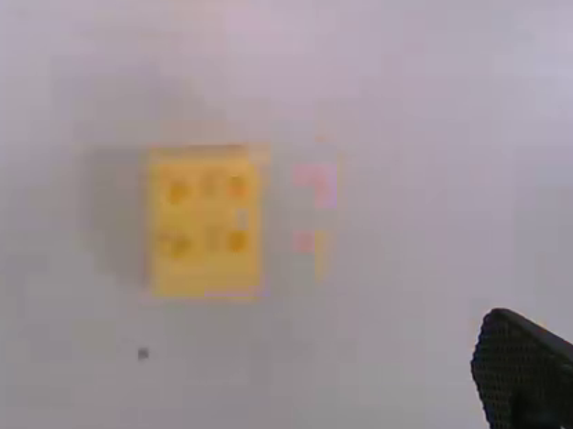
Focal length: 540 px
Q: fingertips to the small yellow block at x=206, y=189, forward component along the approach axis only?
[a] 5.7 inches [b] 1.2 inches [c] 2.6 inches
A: c
